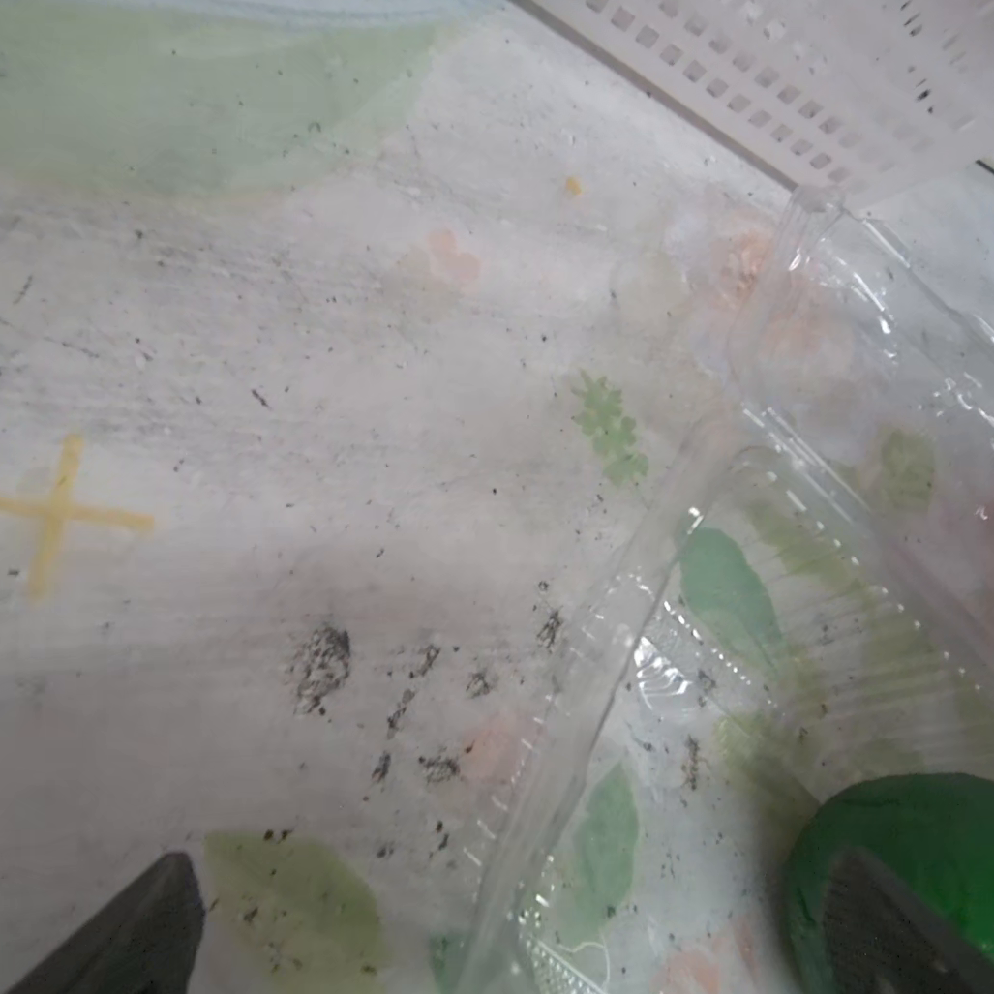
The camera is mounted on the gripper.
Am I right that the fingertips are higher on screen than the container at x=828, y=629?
No.
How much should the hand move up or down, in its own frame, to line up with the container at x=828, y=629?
The gripper's vertical error to the container at x=828, y=629, expressed in its own frame, is 36mm down.
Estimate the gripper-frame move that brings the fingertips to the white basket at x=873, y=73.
Getting the fingertips onto the white basket requires moving 116mm to the right, 115mm up and 191mm forward.
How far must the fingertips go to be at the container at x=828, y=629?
Right now, the container at x=828, y=629 is 155mm from the gripper tips.
